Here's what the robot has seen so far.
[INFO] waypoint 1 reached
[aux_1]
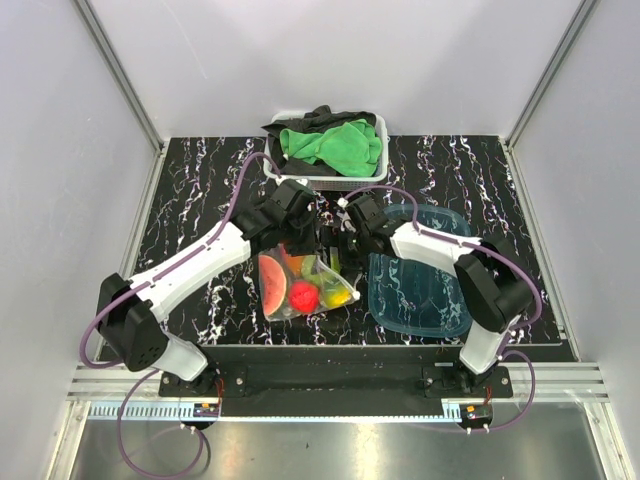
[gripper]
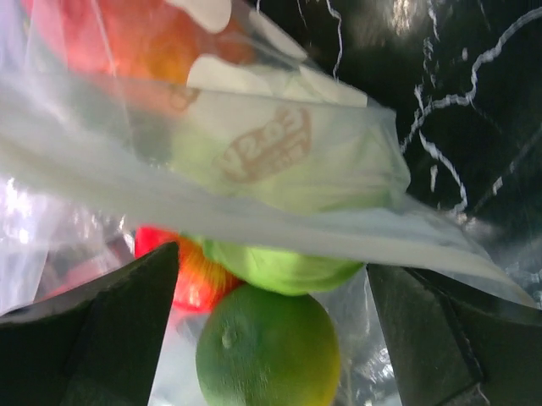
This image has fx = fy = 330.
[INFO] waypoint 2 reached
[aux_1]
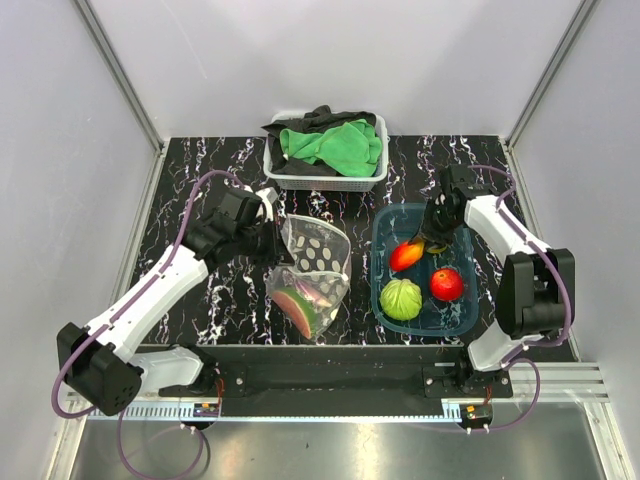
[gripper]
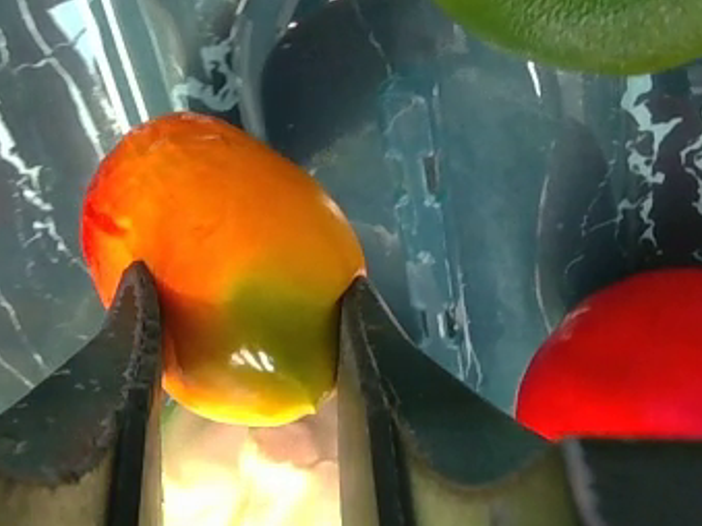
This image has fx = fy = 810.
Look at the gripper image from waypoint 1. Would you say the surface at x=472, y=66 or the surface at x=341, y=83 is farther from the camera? surface at x=341, y=83
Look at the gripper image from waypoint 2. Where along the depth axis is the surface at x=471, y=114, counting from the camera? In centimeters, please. 20.8
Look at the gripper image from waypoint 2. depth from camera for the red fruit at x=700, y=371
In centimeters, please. 17.7
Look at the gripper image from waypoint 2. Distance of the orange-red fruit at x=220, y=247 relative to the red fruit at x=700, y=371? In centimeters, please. 10.6
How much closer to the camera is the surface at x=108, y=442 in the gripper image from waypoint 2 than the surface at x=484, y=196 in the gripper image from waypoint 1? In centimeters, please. 6.6
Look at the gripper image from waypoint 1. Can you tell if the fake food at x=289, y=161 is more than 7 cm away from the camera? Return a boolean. True
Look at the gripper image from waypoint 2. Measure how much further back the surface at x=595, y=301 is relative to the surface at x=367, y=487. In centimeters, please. 10.8
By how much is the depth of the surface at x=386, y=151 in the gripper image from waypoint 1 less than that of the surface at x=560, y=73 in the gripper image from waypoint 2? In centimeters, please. 4.4
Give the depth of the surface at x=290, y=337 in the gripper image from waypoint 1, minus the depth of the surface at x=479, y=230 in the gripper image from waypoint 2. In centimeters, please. -8.6
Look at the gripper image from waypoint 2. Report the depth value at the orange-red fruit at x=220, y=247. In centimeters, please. 13.4
